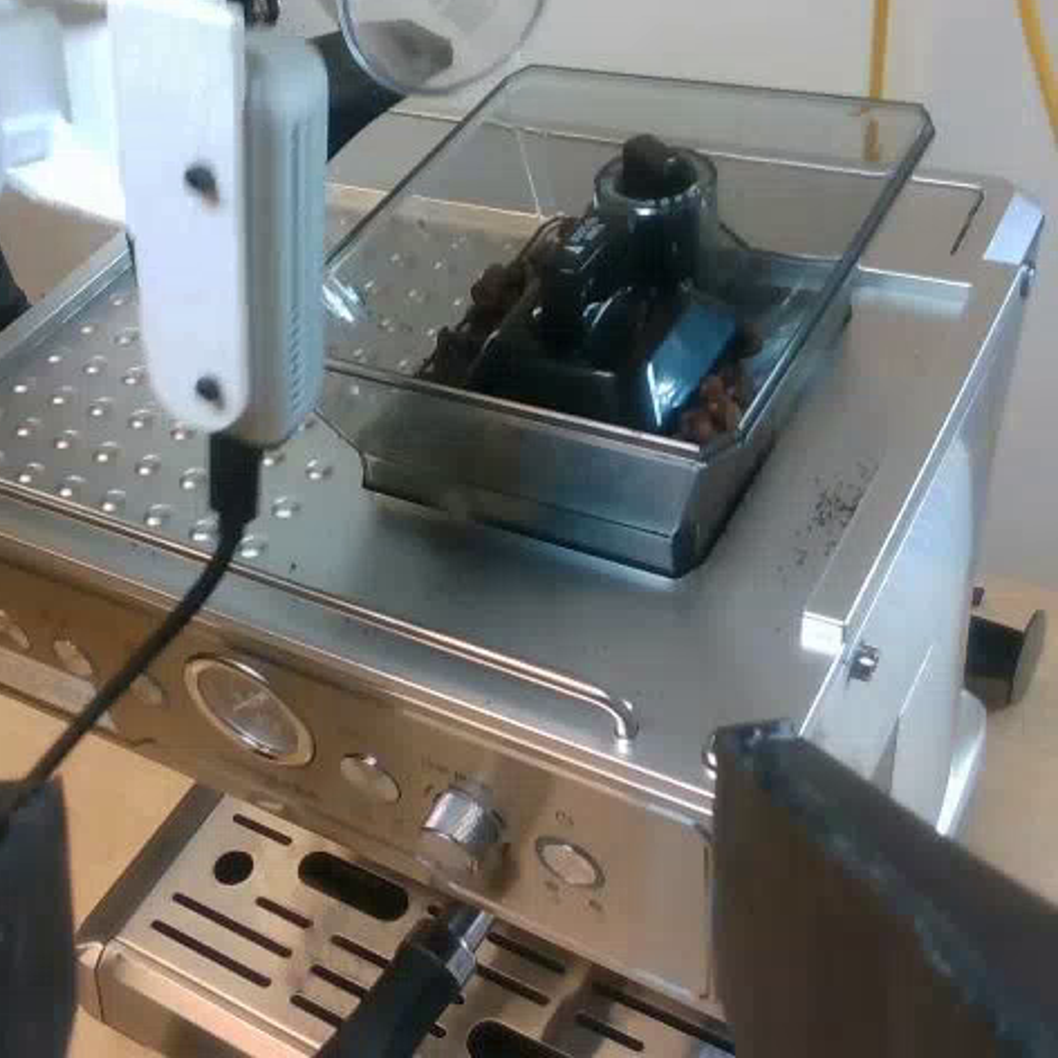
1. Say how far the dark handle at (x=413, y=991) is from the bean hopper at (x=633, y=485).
218 mm
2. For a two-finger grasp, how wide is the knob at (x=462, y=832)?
20 mm
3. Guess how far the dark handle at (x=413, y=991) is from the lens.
465 mm
